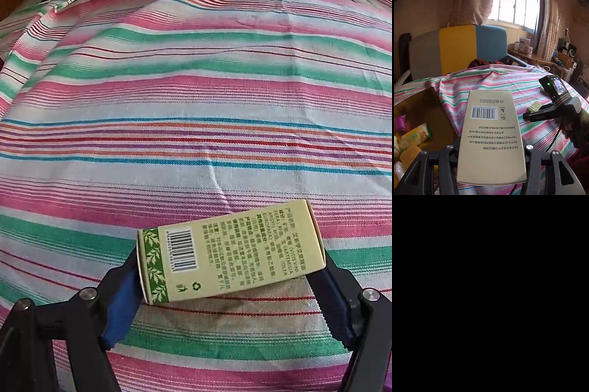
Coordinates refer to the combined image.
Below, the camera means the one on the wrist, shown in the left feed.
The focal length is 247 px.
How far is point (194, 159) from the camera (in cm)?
13.6
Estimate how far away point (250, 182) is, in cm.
13.0
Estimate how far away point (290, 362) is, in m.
0.089
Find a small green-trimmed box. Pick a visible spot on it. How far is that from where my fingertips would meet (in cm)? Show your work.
Where the fingertips would meet: at (230, 246), depth: about 12.9 cm
Small green-trimmed box: at (230, 263), depth: about 8.5 cm
Forward = object depth - fingertip depth = 8.5 - 12.9 = -4.4 cm
Right of the fingertips: about -0.1 cm
Down from the fingertips: about -0.6 cm
Distance = sqrt(forward^2 + right^2 + down^2) = sqrt((-4.4)^2 + (-0.1)^2 + (-0.6)^2) = 4.4 cm
